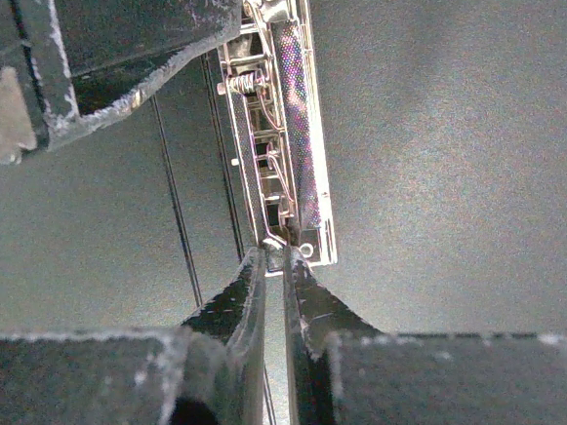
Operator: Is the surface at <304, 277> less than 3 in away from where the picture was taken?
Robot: No
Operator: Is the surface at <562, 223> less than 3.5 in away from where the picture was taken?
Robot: No
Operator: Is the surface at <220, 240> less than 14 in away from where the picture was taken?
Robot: Yes
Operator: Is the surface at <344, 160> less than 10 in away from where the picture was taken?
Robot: Yes
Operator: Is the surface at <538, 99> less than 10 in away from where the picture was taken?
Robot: Yes
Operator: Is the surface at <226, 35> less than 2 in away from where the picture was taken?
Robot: No
